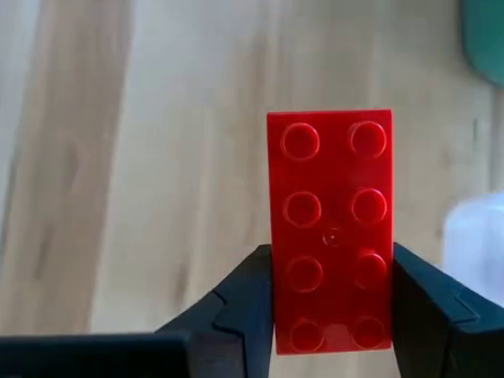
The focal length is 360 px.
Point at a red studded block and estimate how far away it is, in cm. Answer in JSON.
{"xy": [331, 147], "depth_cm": 8.7}
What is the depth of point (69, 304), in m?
0.172
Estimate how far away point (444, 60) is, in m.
0.236
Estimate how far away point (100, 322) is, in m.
0.175
